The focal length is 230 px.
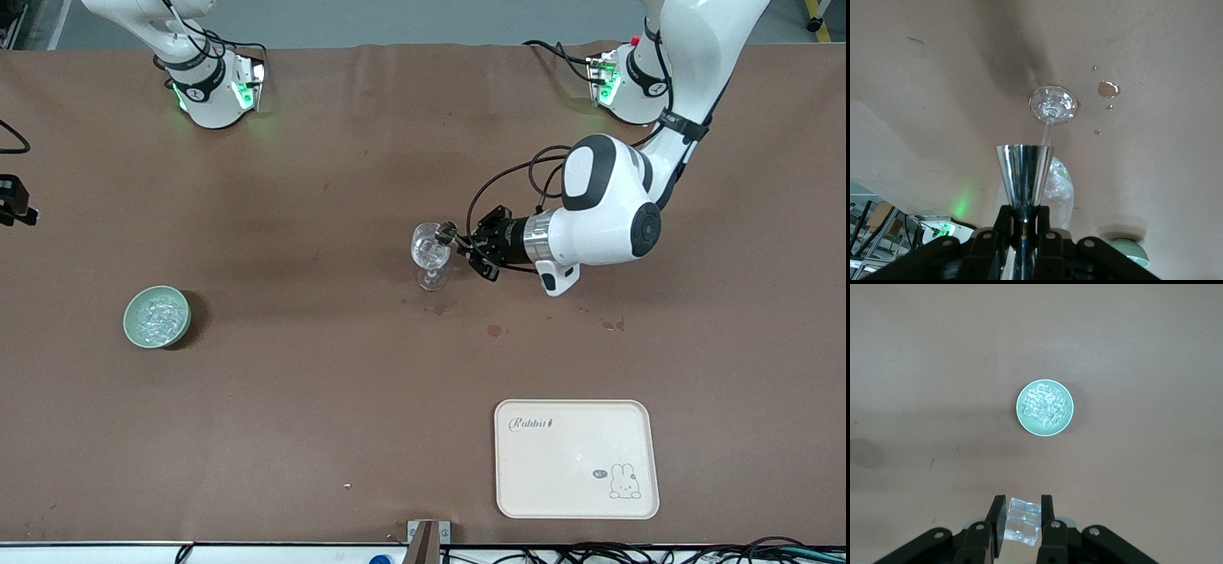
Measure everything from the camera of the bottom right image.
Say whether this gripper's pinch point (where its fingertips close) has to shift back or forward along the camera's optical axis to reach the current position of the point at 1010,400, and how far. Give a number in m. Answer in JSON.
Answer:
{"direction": "forward", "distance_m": 0.418}

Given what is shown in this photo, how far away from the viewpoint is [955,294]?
535mm

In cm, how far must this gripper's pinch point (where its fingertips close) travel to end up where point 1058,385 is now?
39.8

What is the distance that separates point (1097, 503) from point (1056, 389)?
34.2 cm

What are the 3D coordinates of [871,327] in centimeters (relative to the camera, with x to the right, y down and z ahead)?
(-41.2, -24.2, 55.5)

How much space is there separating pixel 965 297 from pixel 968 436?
34.3cm

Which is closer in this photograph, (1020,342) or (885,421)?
(1020,342)

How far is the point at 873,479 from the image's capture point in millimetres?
636

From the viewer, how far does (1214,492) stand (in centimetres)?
61.8

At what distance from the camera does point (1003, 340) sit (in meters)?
0.554

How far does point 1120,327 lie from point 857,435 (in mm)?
743

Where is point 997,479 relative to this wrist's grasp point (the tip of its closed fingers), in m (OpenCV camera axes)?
(-0.102, 0.091, 0.463)

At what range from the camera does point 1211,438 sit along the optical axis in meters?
0.588

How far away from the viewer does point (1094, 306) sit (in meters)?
0.533

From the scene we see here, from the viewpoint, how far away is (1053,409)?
0.557 m

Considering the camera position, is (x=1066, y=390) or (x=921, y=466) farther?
(x=921, y=466)

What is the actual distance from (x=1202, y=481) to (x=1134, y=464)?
0.646ft

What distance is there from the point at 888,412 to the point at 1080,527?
620 mm

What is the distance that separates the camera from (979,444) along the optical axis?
0.608 metres

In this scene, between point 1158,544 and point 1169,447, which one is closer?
point 1169,447

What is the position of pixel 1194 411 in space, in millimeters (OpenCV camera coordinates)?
(403, -36, 575)

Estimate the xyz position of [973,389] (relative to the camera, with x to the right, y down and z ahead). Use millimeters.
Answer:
(-164, -92, 579)

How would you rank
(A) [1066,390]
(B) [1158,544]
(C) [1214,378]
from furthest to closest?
(B) [1158,544] → (C) [1214,378] → (A) [1066,390]

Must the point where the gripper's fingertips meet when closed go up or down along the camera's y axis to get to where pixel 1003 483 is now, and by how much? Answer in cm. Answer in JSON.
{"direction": "down", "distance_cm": 10.3}

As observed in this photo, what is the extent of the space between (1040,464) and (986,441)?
15.8 cm

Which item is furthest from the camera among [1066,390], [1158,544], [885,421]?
[1158,544]

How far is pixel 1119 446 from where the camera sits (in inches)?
23.60
